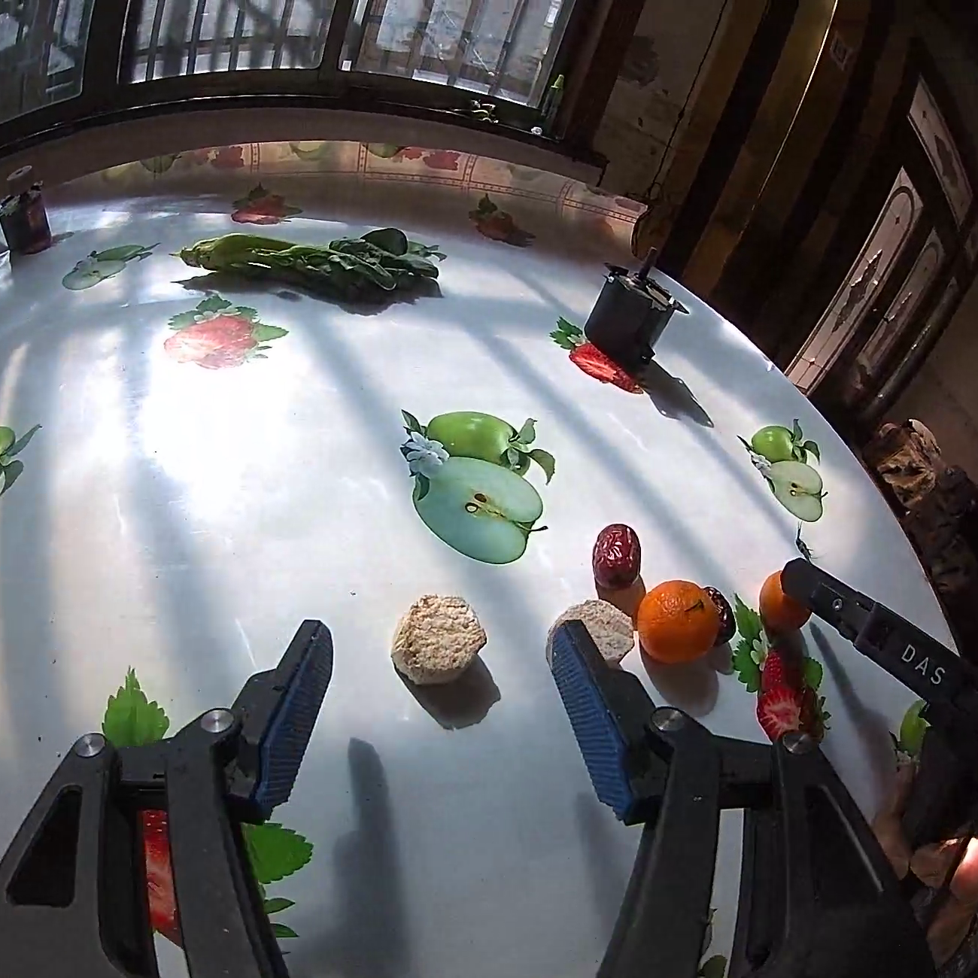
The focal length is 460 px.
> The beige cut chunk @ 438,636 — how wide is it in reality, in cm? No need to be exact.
approx. 3cm
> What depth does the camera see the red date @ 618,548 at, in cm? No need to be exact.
approx. 18cm
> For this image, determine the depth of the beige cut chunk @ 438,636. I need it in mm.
approx. 139mm
